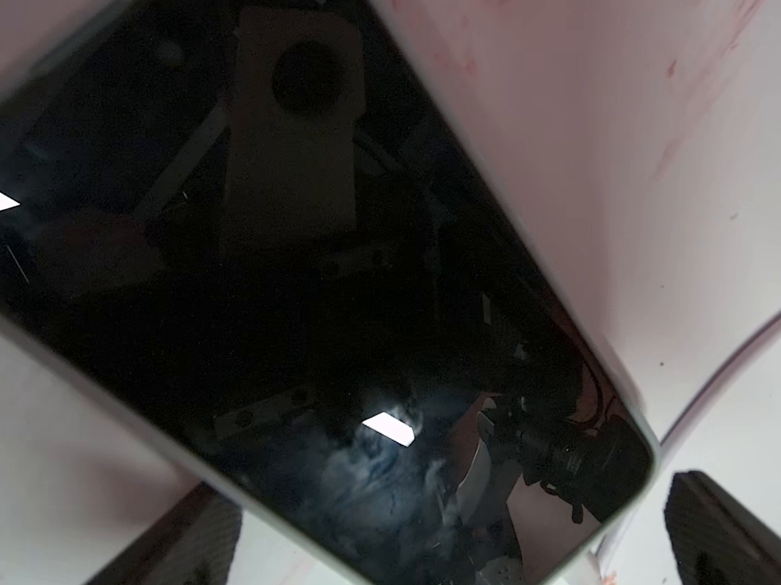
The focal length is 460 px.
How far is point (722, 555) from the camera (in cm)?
7.8
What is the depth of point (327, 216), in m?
0.078
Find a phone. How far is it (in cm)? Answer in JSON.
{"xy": [208, 205], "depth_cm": 7.1}
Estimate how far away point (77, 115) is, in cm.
6.3
